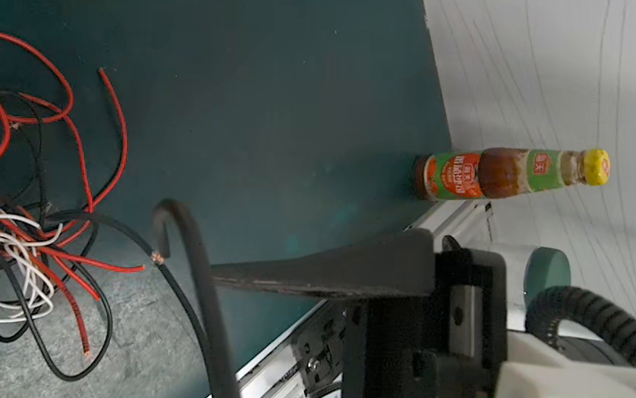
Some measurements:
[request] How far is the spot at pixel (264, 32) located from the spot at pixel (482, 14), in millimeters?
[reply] 328 mm
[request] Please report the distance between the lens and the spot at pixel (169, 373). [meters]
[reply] 0.402 m
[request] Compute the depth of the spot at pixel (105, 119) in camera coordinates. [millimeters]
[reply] 358 mm
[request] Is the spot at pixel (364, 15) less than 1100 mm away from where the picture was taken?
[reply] yes
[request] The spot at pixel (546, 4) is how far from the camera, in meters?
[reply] 0.625 m
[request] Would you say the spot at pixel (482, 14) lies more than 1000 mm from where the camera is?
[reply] no
